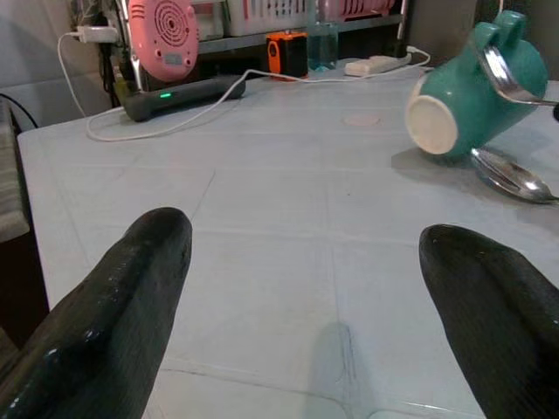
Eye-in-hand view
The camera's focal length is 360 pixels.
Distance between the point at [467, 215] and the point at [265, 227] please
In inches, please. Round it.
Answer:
6 inches
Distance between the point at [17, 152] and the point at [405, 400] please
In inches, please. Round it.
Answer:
22 inches
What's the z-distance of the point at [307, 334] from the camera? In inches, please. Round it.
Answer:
7 inches
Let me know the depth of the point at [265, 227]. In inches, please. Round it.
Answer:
10 inches
